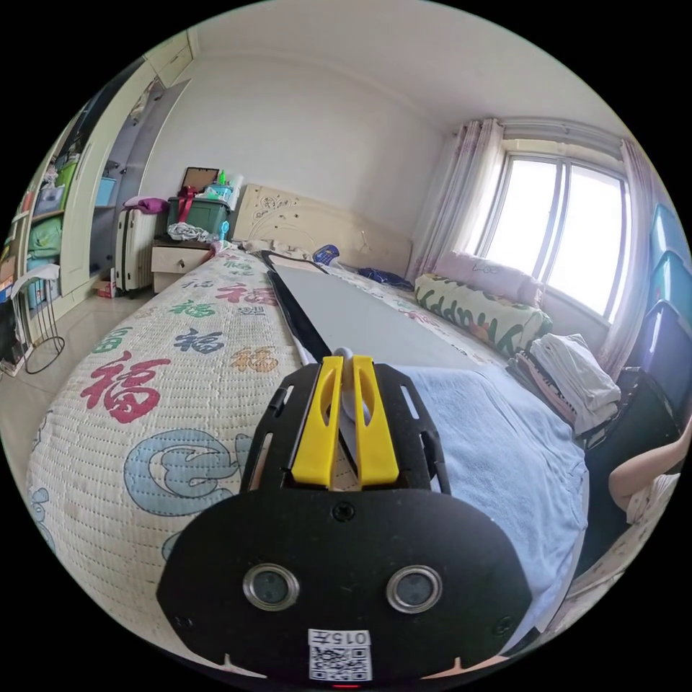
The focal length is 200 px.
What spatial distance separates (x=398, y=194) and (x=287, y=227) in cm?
149.3

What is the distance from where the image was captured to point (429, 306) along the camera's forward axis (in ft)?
4.741

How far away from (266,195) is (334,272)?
1.172 metres

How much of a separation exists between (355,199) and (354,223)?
11.99 inches

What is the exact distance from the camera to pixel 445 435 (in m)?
0.209

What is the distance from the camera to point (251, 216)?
1590 millimetres

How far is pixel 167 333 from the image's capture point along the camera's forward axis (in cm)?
26.9

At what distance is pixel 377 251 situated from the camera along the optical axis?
2.345 meters

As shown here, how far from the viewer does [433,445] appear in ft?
0.228

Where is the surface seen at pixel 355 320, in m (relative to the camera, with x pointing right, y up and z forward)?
(0.018, 0.092, 0.567)

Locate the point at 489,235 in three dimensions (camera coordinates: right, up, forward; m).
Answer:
(1.616, 1.351, 1.751)

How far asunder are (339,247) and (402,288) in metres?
0.853

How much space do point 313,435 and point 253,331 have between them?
33.8cm

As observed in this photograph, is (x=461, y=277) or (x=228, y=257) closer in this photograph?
(x=228, y=257)

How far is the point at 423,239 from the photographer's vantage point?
216.7 cm

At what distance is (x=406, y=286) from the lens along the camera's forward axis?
86.21 inches

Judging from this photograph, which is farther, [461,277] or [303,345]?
[461,277]

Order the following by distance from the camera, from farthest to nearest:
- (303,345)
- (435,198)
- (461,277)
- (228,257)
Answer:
(435,198) > (461,277) > (228,257) > (303,345)

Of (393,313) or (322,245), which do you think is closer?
(393,313)

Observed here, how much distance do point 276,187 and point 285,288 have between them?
1.800 m

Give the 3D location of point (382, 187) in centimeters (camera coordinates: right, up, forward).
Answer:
(40.5, 203.4, 196.8)

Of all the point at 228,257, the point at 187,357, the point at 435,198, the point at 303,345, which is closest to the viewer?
the point at 187,357

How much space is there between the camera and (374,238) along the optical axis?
225.9 centimetres
